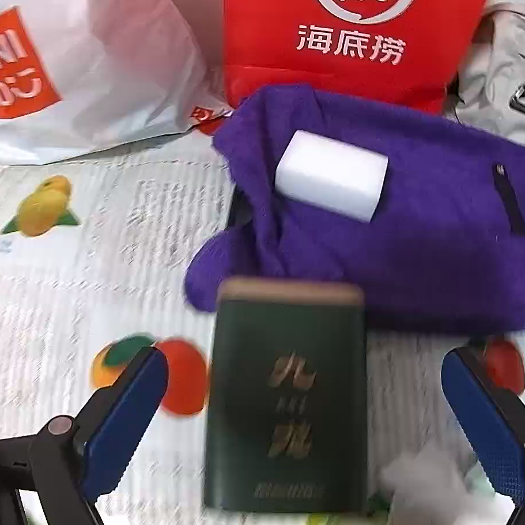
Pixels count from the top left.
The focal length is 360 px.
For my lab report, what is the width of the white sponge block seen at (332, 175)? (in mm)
80 mm
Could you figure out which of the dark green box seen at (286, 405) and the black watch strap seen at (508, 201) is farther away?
the black watch strap
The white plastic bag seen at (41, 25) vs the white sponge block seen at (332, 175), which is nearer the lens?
the white plastic bag
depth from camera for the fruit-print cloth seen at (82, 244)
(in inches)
9.5 in
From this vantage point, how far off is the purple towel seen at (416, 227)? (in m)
0.292 m
